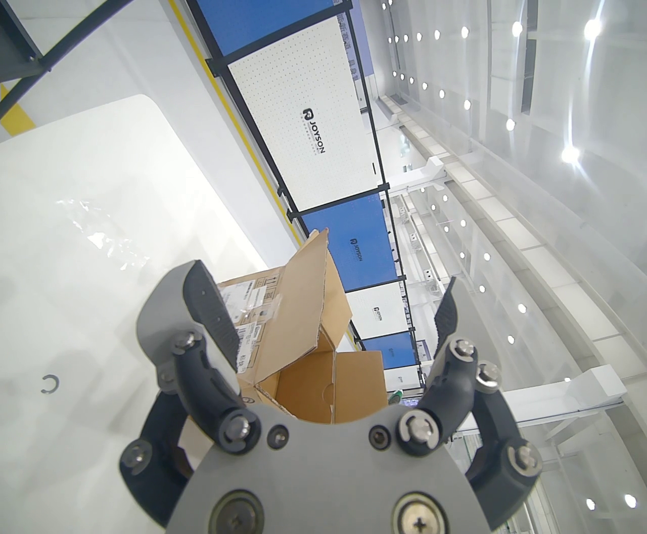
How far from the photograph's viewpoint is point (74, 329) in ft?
0.835

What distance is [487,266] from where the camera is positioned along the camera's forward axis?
6.072 m

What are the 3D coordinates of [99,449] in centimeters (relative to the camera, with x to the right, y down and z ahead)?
(-25.8, 20.3, 24.4)

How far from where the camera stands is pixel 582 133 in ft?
11.581

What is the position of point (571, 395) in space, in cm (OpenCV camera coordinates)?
(454.1, 243.8, 417.7)

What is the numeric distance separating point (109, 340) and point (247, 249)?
1.271ft

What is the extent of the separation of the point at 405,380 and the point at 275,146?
519.1cm

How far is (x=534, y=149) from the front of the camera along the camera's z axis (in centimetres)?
455.7

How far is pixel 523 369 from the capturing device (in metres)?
5.227

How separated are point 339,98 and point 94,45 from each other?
1.649 metres

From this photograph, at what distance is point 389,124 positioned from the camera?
7.448 metres

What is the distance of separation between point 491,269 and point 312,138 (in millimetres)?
5734

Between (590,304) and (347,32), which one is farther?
(590,304)

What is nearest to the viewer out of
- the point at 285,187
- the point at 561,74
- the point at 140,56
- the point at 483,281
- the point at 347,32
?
the point at 140,56

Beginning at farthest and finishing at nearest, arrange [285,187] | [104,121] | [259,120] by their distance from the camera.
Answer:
[285,187] → [259,120] → [104,121]

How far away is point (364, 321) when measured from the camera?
13.431ft

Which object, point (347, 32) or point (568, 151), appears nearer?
point (347, 32)

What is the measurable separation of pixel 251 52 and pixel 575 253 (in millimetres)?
5980

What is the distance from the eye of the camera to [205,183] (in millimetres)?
541

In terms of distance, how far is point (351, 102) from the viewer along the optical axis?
206.6 cm

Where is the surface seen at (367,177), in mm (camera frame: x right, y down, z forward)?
(381, -931, 2502)

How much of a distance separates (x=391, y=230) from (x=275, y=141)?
1621 mm

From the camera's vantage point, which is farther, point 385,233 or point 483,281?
point 483,281
